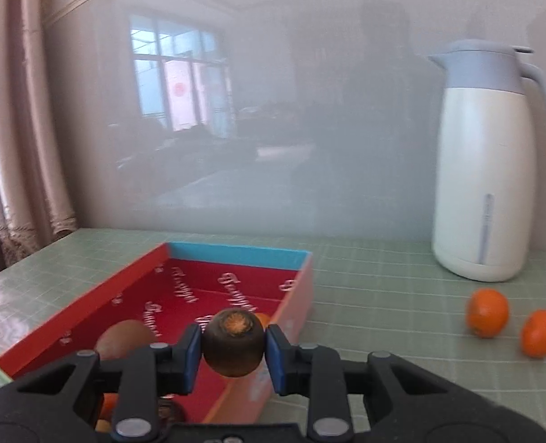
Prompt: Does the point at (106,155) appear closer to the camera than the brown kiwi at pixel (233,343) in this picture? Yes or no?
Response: no

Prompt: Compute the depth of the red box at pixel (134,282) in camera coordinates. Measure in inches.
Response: 12.2 inches.

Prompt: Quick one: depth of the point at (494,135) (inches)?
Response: 11.2 inches from the camera.

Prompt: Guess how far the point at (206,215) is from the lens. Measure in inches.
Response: 23.0 inches or so.

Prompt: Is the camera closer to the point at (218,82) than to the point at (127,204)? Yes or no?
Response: yes

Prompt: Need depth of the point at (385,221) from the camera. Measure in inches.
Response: 18.7 inches from the camera.

